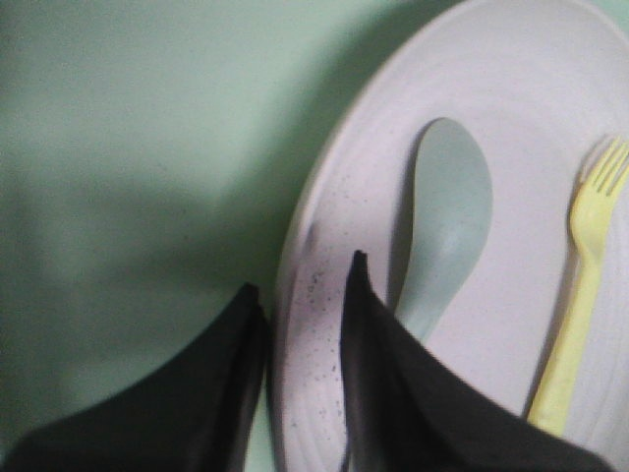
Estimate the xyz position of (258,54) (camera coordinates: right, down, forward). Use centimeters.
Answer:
(-1.7, -4.7, 14.1)

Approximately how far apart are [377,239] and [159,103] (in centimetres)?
8.0

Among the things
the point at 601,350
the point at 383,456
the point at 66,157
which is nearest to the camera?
the point at 383,456

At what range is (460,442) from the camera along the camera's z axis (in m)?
0.06

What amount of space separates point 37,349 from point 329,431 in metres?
0.09

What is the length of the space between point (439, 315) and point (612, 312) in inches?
4.72

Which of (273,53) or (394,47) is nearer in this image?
(273,53)

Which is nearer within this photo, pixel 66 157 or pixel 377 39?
pixel 66 157

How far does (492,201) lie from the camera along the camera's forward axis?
0.638ft

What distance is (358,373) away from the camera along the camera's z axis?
11.1 centimetres

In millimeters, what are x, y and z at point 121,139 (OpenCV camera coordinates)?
(-49, -19, 122)

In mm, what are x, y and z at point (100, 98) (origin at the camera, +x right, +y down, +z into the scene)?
(-53, -28, 120)

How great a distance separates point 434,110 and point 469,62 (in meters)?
0.02

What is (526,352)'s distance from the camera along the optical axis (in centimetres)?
20.9

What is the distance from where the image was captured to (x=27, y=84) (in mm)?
111

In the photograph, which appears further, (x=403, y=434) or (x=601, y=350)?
(x=601, y=350)

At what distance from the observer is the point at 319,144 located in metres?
0.15

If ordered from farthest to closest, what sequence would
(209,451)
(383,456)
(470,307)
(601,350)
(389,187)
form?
(601,350)
(470,307)
(389,187)
(383,456)
(209,451)

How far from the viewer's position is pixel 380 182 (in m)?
0.16

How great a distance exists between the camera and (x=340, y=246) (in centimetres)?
15.4

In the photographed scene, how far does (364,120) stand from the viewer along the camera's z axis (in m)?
0.15

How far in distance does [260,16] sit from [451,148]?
0.251 ft

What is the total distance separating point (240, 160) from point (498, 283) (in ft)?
0.40
